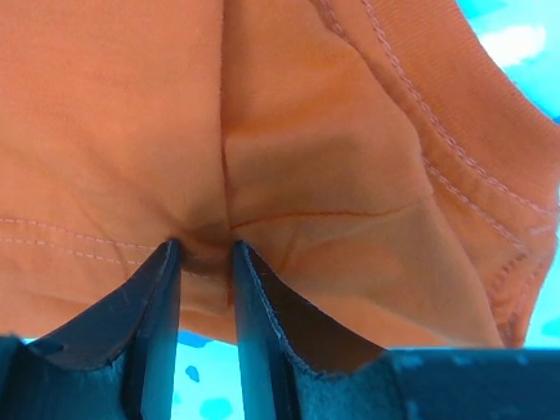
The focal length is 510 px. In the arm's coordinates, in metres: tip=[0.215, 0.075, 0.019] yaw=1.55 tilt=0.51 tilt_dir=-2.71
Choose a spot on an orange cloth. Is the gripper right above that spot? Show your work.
Orange cloth: at (52, 76)
Spot straight below the gripper: (205, 254)
Gap right in the picture ≈ -0.041 m
Gap up in the picture ≈ 0.051 m
Picture right, in the arm's axes = (cos(yaw), sin(yaw)) = (cos(1.55), sin(1.55)) = (0.021, 1.000)
Picture up, in the arm's axes = (-sin(yaw), cos(yaw)) = (-1.000, 0.021)
Move = gap right · picture right + gap up · picture up = -0.041 · (0.021, 1.000) + 0.051 · (-1.000, 0.021) = (-0.052, -0.040) m
Goal = tip + move = (0.215, 0.075) + (-0.052, -0.040) = (0.163, 0.035) m
Length of the move = √((-0.052)² + (-0.040)²) = 0.066 m
Lined up (within 0.02 m)? 0.066 ≥ 0.02, so no
